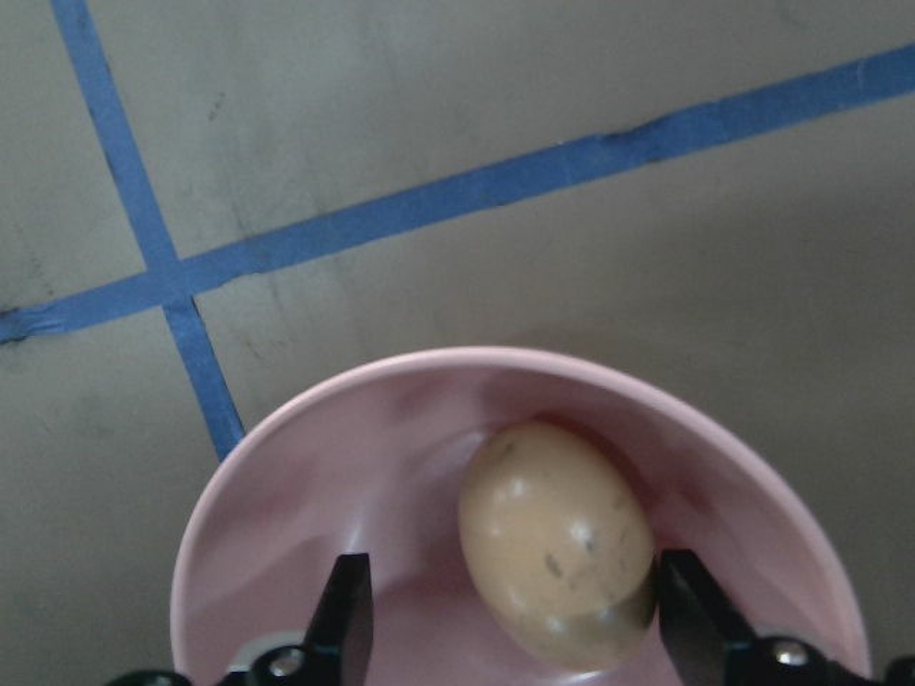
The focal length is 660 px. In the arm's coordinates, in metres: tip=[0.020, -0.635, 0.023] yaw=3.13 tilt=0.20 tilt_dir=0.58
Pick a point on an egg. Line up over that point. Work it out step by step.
Egg: pixel (559, 543)
Going straight down, the gripper lands at: (512, 582)
Offset right in the picture ≈ 0.012 m
Offset up in the picture ≈ 0.021 m
Picture right, in the arm's axes = (cos(yaw), sin(yaw)) = (cos(3.13), sin(3.13)) = (-1.000, 0.012)
Picture up, in the arm's axes = (-sin(yaw), cos(yaw)) = (-0.012, -1.000)
Move = offset right * picture right + offset up * picture up = 0.012 * (-1.000, 0.012) + 0.021 * (-0.012, -1.000) = (-0.012, -0.021) m
Goal = tip + move = (0.020, -0.635) + (-0.012, -0.021) = (0.008, -0.656) m
Distance to move = sqrt((-0.012)^2 + (-0.021)^2) = 0.024 m
Lined up before moving (within 0.02 m)? 0.024 >= 0.02, so no
